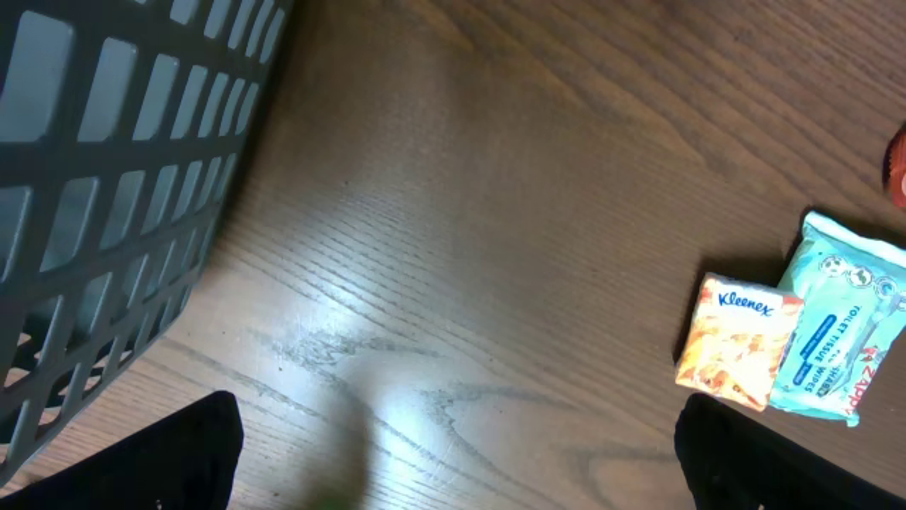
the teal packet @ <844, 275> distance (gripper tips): 12.1 inches.
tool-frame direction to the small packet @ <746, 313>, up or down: Down.
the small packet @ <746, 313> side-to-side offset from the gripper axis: Right 7.1 inches.
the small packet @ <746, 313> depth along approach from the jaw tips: 6.6 inches.
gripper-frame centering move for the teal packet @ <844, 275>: Right 9.5 inches, down 2.5 inches.
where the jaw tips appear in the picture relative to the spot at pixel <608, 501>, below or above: Above.
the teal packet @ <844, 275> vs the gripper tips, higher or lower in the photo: Higher.
